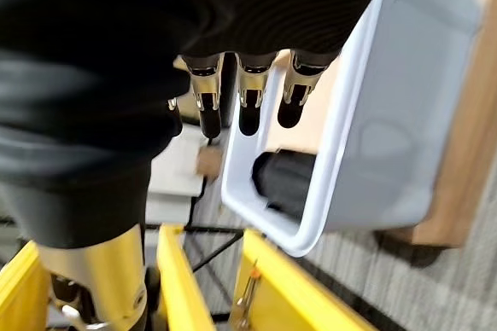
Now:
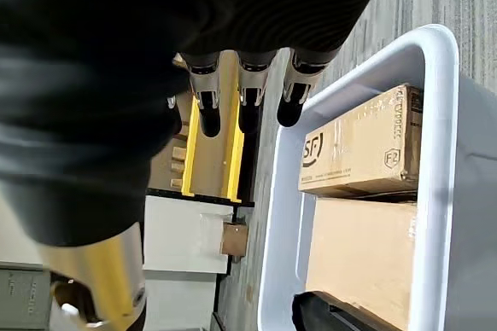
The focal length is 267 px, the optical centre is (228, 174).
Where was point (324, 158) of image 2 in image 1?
hidden
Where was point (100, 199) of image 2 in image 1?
on the gripper
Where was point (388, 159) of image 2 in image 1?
hidden
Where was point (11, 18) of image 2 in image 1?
on the gripper
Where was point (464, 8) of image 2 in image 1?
out of view
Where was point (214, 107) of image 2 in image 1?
on the gripper
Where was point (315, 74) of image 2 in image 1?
on the gripper
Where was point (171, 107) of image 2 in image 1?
on the gripper
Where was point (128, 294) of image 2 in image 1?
on the gripper
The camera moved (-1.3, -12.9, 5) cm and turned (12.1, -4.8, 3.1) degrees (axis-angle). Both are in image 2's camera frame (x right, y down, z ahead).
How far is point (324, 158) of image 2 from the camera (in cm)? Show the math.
Same point in image 1: hidden, so can't triangulate
Depth ≈ 44.7 cm
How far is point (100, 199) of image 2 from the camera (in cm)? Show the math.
Same point in image 1: it moves with the camera, so can't triangulate
Depth ≈ 6.1 cm
